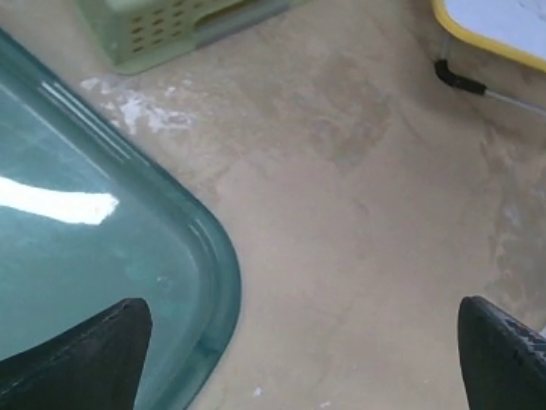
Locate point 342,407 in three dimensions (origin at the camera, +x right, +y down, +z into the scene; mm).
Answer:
(54, 157, 450)

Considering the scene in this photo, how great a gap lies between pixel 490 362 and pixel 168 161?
349 mm

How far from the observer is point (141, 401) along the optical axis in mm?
414

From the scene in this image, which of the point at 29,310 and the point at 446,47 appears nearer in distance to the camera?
the point at 29,310

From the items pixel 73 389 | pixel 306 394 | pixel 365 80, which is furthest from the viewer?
pixel 365 80

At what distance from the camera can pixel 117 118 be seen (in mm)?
431

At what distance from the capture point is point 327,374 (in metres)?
0.449

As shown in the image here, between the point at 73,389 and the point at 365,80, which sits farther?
the point at 365,80

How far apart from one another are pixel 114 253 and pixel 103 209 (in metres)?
0.031

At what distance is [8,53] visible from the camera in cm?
41.4

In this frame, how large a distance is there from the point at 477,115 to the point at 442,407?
0.251m

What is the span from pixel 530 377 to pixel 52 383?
78 millimetres

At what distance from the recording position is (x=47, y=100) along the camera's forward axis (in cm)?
41.9

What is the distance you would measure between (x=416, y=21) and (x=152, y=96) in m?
0.232

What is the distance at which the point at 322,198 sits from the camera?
0.461m

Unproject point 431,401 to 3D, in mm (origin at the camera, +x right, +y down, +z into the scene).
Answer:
(130, 161, 468)

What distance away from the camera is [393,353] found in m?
0.463

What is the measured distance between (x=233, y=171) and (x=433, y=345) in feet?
0.705

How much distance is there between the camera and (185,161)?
0.439 m

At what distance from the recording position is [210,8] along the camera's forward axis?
41.5 cm

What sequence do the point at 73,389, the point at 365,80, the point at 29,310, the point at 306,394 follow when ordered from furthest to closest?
1. the point at 365,80
2. the point at 306,394
3. the point at 29,310
4. the point at 73,389

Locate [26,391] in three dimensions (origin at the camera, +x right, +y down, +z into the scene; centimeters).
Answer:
(-3.7, 2.8, 9.2)

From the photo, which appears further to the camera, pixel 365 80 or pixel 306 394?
pixel 365 80
